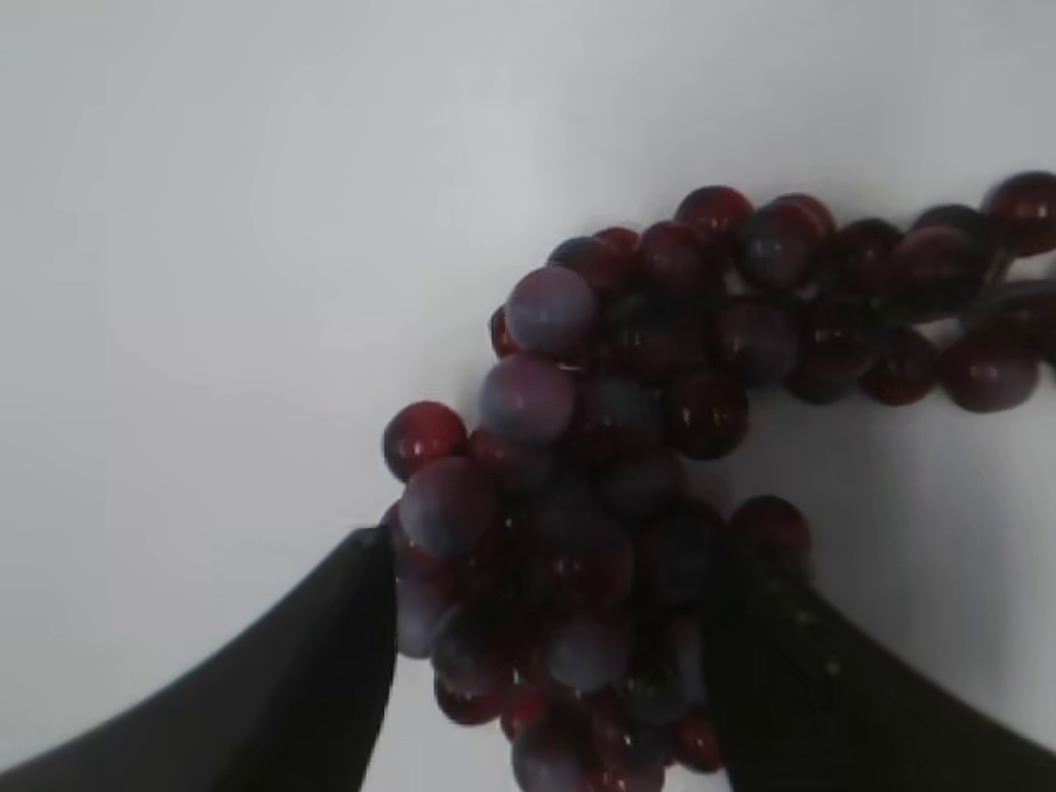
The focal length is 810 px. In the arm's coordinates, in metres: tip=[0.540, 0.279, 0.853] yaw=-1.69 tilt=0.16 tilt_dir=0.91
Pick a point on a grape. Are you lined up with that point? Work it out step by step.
Grape: pixel (627, 497)
Spot straight below the gripper: (571, 488)
Error right in the picture: about 0.011 m
Error up in the picture: about 0.000 m
Picture right, in the arm's axes = (cos(yaw), sin(yaw)) = (cos(-1.69), sin(-1.69)) = (-0.119, -0.993)
Picture up, in the arm's axes = (-sin(yaw), cos(yaw)) = (0.993, -0.119)
Move = error right * picture right + error up * picture up = 0.011 * (-0.119, -0.993) + 0.000 * (0.993, -0.119) = (-0.001, -0.011) m
Target = tip + move = (0.540, 0.279) + (-0.001, -0.011) = (0.539, 0.268) m
Distance to move = sqrt((-0.001)^2 + (-0.011)^2) = 0.011 m
Lined up (within 0.02 m)? 0.011 < 0.02, so yes
